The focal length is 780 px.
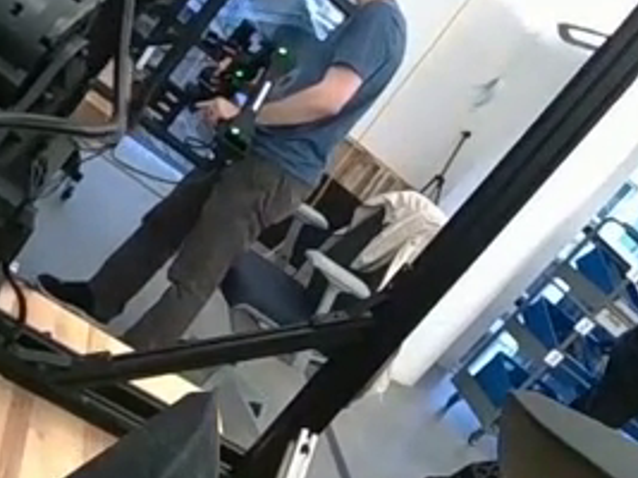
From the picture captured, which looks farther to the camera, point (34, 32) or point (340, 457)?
point (340, 457)

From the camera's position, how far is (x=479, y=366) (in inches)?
187.17

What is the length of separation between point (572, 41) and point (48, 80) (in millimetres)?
4567

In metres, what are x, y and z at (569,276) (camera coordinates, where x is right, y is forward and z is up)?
(1.529, 4.753, -0.232)

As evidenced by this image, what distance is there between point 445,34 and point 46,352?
165.01 inches

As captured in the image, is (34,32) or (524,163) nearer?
(34,32)

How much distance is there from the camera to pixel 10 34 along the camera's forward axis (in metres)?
0.34

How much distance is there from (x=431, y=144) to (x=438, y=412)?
1.61 metres

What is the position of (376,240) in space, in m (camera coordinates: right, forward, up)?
(0.197, 2.701, -0.008)

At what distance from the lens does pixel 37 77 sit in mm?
348

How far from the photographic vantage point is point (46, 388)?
68.8cm

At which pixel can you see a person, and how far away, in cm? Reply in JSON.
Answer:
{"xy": [275, 118], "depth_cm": 237.0}

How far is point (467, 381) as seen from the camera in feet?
15.63

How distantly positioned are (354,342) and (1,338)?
322mm

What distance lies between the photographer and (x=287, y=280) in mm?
2888

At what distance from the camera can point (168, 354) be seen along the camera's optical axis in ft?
2.33

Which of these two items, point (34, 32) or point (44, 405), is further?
point (44, 405)

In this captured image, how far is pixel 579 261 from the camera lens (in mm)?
4811
